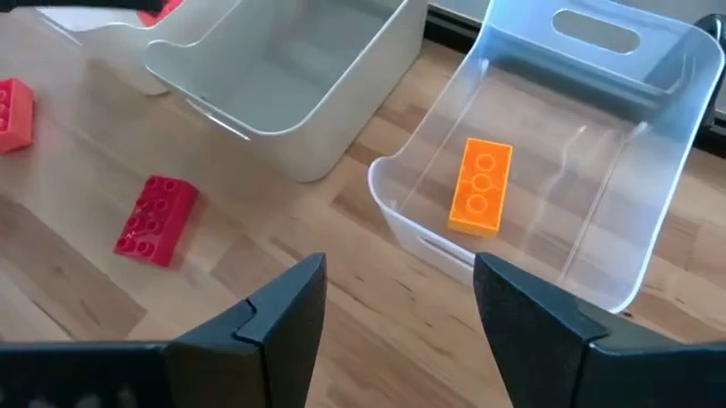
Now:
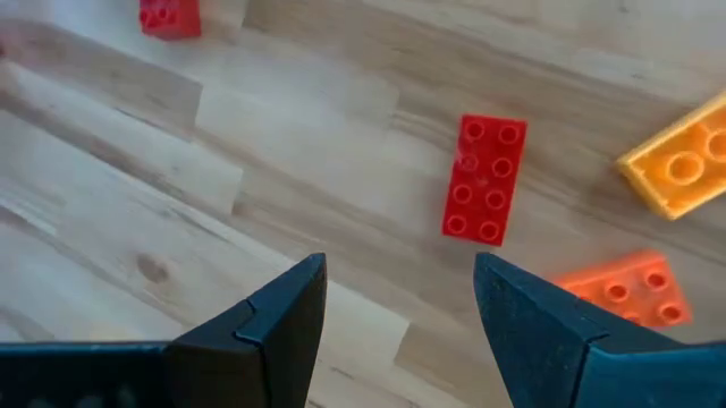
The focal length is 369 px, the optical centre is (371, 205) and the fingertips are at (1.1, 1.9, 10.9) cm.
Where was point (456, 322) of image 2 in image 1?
out of view
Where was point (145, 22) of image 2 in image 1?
[122, 245]
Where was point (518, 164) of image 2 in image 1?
out of view
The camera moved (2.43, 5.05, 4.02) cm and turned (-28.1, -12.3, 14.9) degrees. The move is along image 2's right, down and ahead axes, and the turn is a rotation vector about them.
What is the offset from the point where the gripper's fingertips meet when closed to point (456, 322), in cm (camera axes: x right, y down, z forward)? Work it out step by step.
Same point in image 1: out of view, so can't triangulate
Estimated depth: about 22.2 cm
Right of the camera = (x - centre x) * depth / focal length = (456 - 371) * 22.2 / 369 = 5.1 cm
Down from the camera = (y - centre y) * depth / focal length = (322 - 205) * 22.2 / 369 = 7.0 cm
From the fingertips = (right, down, depth) - fingertips = (5.1, 7.0, 22.2) - (1.1, 1.9, 10.9) = (4.0, 5.1, 11.3) cm
Between the fingers? no
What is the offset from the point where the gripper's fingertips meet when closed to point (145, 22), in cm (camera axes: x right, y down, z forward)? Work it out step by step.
Same point in image 1: (122, 245)
Lens distortion: small
With the camera's turn undone = (122, 245) rotated by (28.1, 12.3, -14.9) degrees = (213, 115)
Disparity in y = 115 - 22 = 93 px
Pixels from centre = 115 - 205 = -90 px
Depth = (focal length * move down - pixels from centre * move ahead) / disparity = (369 * 5.05 - (-90) * 4.02) / 93 = (1863.45 - (-361.8)) / 93 = 2225.25 / 93 = 23.9 cm
Right of the camera: about -14.8 cm
Down from the camera: about -12.1 cm
From the fingertips = (right, down, depth) - fingertips = (-14.8, -12.1, 23.9) - (1.1, 1.9, 10.9) = (-15.9, -14.0, 13.0) cm
Between the fingers? no
